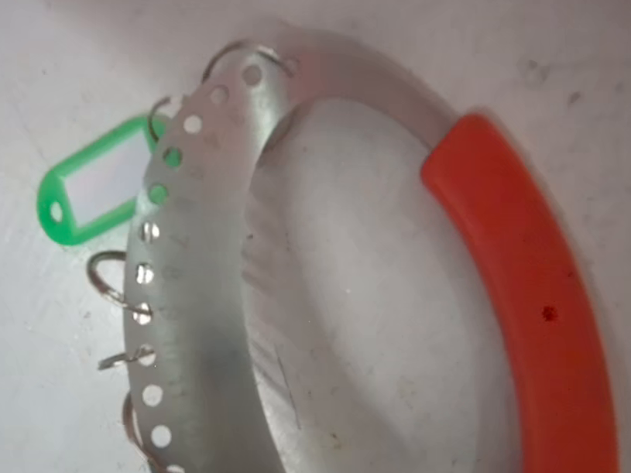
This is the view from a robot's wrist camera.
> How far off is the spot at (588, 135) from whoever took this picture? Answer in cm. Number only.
12.4
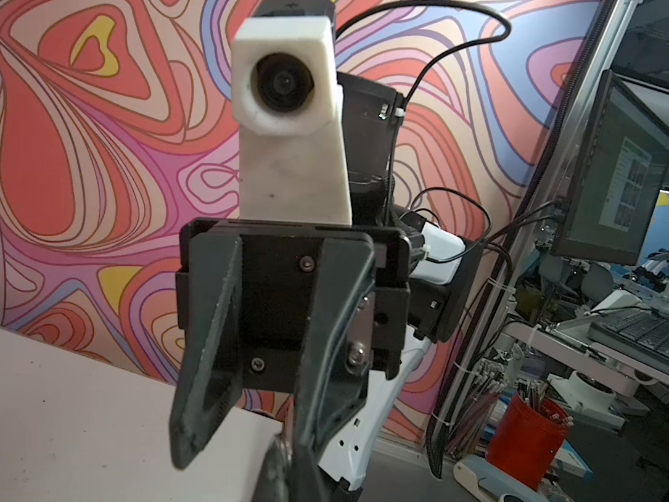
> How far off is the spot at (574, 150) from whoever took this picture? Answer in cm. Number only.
72.2
